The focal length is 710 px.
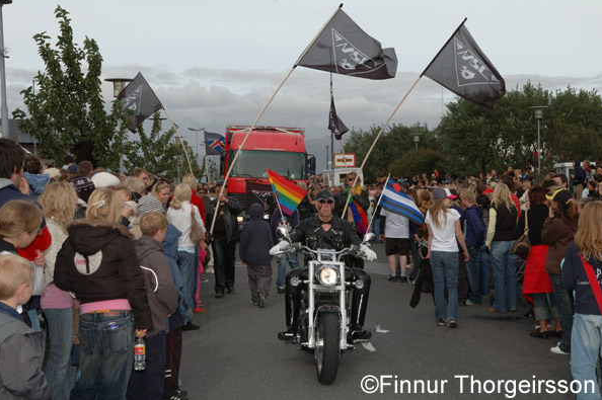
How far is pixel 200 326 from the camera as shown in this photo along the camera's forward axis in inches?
386

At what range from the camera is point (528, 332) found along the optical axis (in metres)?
9.18

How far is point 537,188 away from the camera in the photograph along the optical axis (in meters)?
9.02

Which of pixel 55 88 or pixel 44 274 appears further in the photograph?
pixel 55 88

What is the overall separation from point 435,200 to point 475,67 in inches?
116

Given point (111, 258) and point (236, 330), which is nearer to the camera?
point (111, 258)

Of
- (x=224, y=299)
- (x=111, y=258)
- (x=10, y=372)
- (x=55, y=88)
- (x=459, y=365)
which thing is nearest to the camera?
(x=10, y=372)

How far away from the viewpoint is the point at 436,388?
6531mm

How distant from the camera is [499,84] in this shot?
1143cm

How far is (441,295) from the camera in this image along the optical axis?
9758 mm

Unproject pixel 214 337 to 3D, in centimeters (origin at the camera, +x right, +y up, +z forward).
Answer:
(-110, -176, 902)

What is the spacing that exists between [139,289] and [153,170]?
105 ft

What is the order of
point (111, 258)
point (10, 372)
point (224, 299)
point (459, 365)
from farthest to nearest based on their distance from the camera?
point (224, 299) → point (459, 365) → point (111, 258) → point (10, 372)

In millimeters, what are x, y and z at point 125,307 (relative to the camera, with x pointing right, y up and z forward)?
(-1218, -744, 4898)

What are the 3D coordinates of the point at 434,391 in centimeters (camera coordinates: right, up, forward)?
(121, -174, 643)

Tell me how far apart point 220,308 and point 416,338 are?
3.72m

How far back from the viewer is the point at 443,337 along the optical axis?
8.86m

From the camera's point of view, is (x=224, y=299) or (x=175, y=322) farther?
(x=224, y=299)

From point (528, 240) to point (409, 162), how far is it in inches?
2280

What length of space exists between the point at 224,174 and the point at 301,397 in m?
19.5

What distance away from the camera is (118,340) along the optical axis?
16.0ft

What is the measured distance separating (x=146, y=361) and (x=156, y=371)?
0.41 ft

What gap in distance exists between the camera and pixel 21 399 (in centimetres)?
374
